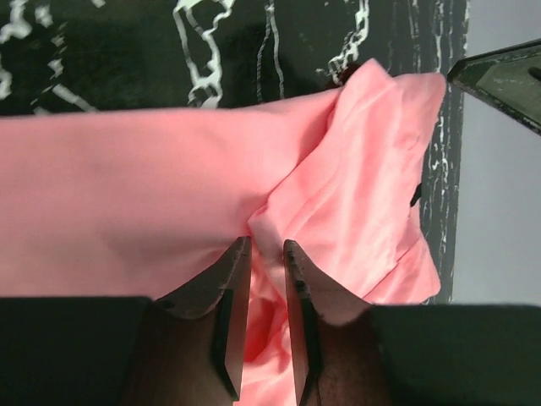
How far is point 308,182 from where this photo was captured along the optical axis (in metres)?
0.176

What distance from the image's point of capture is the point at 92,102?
107 millimetres

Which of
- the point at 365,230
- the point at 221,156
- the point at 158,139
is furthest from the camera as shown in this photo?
the point at 365,230

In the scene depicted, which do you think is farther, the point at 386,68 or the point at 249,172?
the point at 386,68

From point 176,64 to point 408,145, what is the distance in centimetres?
20.4

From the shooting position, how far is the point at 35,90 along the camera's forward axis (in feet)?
0.314

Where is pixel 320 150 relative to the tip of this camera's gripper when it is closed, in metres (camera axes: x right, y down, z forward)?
(0.029, -0.049, 0.031)

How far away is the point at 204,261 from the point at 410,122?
0.683ft

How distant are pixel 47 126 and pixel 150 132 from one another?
0.031 meters

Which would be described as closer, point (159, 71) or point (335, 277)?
point (159, 71)

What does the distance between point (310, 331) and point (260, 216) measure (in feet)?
0.288

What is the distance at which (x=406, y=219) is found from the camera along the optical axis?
0.298 m

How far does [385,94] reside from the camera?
0.227m

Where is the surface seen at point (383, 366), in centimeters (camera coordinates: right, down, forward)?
(1.2, 1.8, 3.6)

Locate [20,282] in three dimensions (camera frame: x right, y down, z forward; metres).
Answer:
(-0.072, 0.022, 0.094)

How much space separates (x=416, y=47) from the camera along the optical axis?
11.14 inches

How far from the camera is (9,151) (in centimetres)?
8.9

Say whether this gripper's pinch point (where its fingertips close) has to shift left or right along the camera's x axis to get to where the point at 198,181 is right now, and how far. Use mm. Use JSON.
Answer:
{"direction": "left", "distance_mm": 27}

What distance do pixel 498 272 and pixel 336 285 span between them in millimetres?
537

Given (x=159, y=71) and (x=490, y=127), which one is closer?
(x=159, y=71)

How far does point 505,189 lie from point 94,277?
52.1cm

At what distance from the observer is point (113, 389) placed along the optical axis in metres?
0.031

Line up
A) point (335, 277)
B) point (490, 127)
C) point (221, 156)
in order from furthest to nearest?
point (490, 127), point (335, 277), point (221, 156)

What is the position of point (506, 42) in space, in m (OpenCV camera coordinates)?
(0.296, -0.206, 0.411)

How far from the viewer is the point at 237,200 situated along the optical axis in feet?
0.485

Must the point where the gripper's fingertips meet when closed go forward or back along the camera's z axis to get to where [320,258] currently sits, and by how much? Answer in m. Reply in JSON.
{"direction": "forward", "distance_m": 0.047}

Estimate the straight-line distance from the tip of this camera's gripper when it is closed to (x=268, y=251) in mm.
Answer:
7
